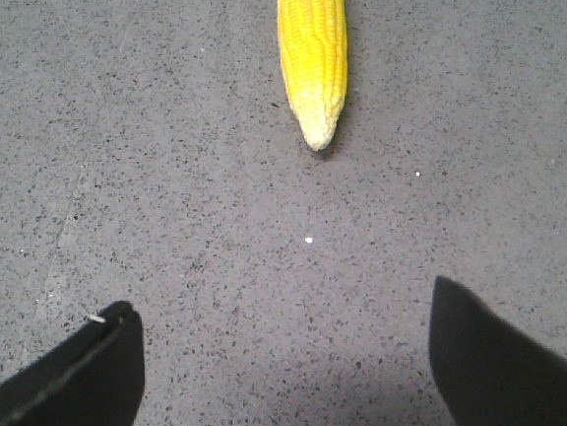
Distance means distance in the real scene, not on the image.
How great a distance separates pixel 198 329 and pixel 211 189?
90 millimetres

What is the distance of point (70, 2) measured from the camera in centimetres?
40.5

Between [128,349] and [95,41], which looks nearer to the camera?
[128,349]

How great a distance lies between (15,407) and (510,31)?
0.428 metres

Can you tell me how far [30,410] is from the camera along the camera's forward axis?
7.2 centimetres

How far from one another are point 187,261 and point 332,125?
0.402 ft

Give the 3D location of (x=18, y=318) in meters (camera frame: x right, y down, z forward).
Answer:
(-0.143, 0.056, 0.264)

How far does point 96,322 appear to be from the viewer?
10.1 centimetres

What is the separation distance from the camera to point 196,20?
0.395 m

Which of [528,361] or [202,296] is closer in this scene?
[528,361]

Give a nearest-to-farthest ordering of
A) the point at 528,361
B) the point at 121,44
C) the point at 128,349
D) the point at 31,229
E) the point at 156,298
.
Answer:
the point at 528,361, the point at 128,349, the point at 156,298, the point at 31,229, the point at 121,44

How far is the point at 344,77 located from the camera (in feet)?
1.052

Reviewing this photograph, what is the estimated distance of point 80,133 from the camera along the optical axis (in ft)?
1.087

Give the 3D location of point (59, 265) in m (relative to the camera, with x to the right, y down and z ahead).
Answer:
(-0.129, 0.030, 0.280)

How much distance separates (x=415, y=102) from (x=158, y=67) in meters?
0.193

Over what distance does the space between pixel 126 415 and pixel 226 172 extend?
22.2cm

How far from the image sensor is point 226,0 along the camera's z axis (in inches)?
16.11

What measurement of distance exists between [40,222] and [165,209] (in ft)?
0.244

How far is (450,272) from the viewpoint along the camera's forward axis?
281mm

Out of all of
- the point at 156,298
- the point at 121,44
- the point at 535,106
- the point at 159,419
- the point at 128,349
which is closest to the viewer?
the point at 128,349

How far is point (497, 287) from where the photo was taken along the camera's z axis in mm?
277

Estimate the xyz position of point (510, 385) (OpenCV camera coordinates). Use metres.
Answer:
(0.038, 0.029, 0.083)

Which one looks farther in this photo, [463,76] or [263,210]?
[463,76]
